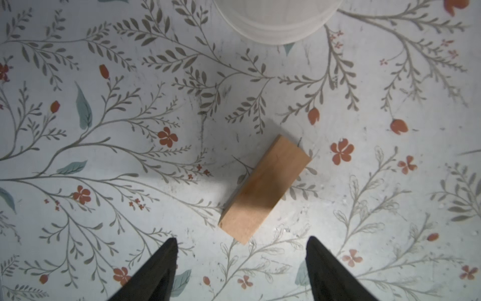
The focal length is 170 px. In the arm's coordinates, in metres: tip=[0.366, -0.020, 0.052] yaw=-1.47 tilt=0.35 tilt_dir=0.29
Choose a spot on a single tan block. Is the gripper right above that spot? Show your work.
Single tan block: pixel (265, 189)
Going straight down, the gripper lands at: (243, 222)
Gap right in the image ≈ 0.016 m
Gap up in the image ≈ 0.022 m
Image right, in the arm's axes = (cos(yaw), sin(yaw)) = (cos(-1.47), sin(-1.47)) = (0.101, -0.995)
Image up, in the arm's axes = (-sin(yaw), cos(yaw)) = (0.995, 0.101)
Move = gap right · image right + gap up · image up = 0.016 · (0.101, -0.995) + 0.022 · (0.995, 0.101) = (0.024, -0.014) m
Target = tip + move = (0.366, -0.020) + (0.024, -0.014) = (0.390, -0.034) m
Length of the move = √(0.024² + (-0.014)²) = 0.028 m
Lined up (within 0.02 m)? 0.028 ≥ 0.02, so no
